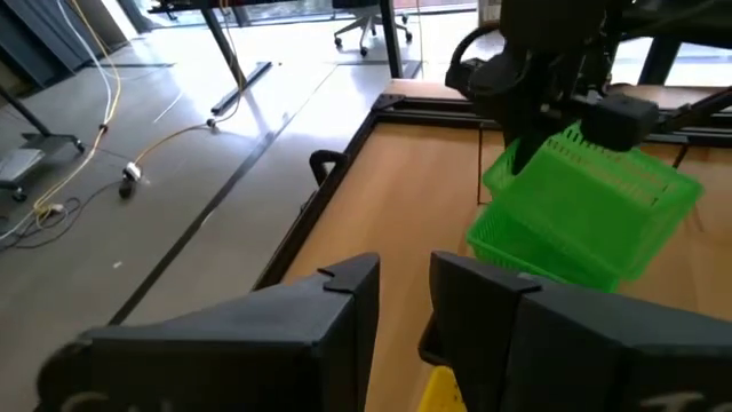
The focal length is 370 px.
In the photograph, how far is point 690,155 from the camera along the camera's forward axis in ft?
1.838

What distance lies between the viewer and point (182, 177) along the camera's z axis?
7.240 ft

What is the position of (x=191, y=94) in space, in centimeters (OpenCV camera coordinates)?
(-142.4, -92.2, 295.5)

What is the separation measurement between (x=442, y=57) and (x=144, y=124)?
2238 millimetres

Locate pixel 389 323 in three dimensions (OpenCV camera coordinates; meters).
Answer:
(0.027, 0.147, 0.478)

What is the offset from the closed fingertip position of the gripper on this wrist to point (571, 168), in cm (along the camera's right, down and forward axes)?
(20.5, -6.2, 28.2)

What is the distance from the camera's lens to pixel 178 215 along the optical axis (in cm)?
197.8

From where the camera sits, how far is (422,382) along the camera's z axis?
420 mm

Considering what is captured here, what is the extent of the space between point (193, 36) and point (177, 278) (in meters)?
3.199

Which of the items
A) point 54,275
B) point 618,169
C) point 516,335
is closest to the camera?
point 516,335

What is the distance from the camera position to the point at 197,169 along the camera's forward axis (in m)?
2.235

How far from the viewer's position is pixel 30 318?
65.47 inches

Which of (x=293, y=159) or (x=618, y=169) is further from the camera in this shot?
(x=293, y=159)

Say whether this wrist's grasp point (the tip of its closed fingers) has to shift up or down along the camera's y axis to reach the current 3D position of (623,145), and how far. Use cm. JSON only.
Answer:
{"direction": "up", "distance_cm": 6.9}

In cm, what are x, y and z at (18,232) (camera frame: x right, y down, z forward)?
(-204.3, 13.8, 213.8)

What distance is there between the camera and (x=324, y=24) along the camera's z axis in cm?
344.5

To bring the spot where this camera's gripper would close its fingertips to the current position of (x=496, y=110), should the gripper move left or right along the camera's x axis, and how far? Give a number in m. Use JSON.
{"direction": "right", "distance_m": 0.097}

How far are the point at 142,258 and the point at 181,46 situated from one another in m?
2.859

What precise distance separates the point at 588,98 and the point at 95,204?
2.615m

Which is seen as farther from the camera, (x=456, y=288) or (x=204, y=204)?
(x=204, y=204)

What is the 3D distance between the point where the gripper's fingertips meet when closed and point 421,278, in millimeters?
415

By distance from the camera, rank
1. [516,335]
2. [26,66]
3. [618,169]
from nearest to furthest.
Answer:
[516,335] → [618,169] → [26,66]

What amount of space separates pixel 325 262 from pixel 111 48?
15.468 ft

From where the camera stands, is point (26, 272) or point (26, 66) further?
point (26, 66)

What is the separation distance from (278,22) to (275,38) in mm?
316

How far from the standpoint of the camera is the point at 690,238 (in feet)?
1.541

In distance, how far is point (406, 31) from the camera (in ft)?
9.223
